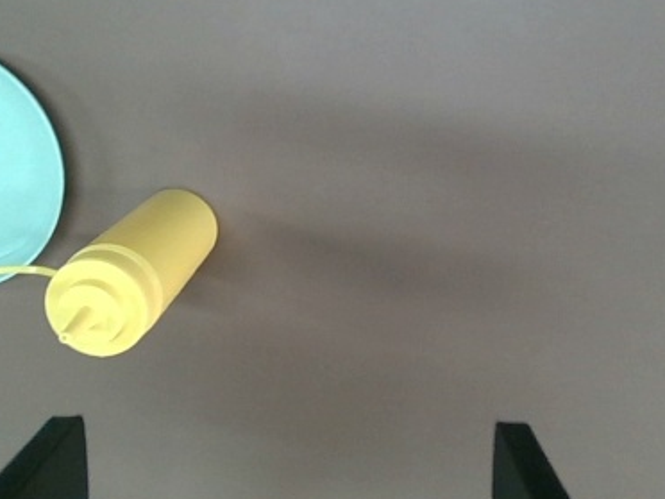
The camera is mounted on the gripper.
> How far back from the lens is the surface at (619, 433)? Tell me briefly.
Looking through the camera, the surface at (619, 433) is about 59.3 cm away.
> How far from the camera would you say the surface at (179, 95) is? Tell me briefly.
The surface at (179, 95) is at a depth of 52.4 cm.
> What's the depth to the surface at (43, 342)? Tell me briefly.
From the lens, the surface at (43, 342) is about 60.5 cm away.
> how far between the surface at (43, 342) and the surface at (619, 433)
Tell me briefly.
The distance of the surface at (43, 342) from the surface at (619, 433) is about 49.5 cm.
